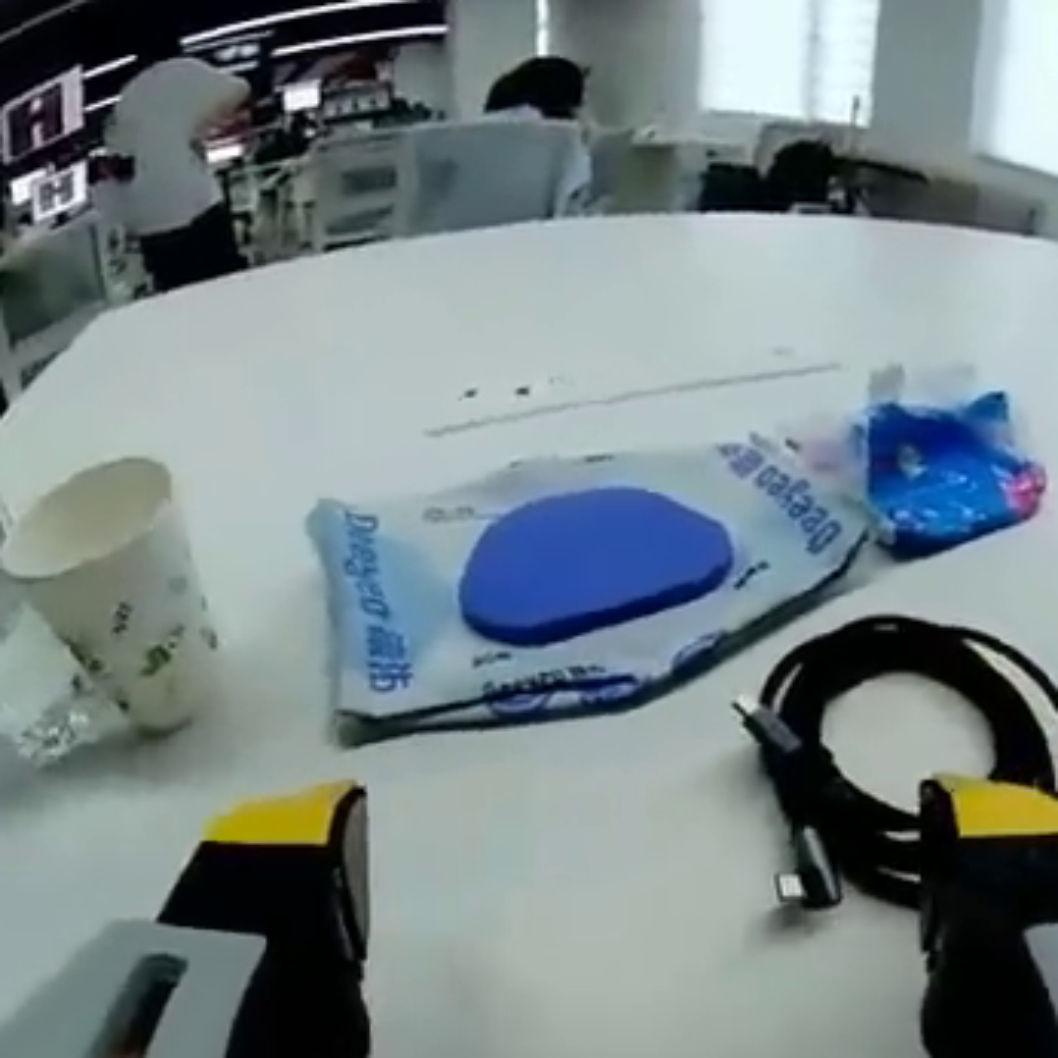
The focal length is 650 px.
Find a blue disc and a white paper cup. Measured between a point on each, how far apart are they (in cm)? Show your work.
Blue disc: pixel (582, 561), depth: about 25.1 cm
White paper cup: pixel (102, 558), depth: about 13.9 cm
Difference in the image plane: about 13.1 cm
Depth difference = 25.1 - 13.9 = 11.2 cm
Straight-line distance = sqrt(difference in the image plane^2 + depth difference^2) = sqrt(13.1^2 + 11.2^2) = 17.2 cm
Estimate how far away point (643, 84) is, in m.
4.27
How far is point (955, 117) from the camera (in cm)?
215.9
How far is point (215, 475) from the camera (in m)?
0.32
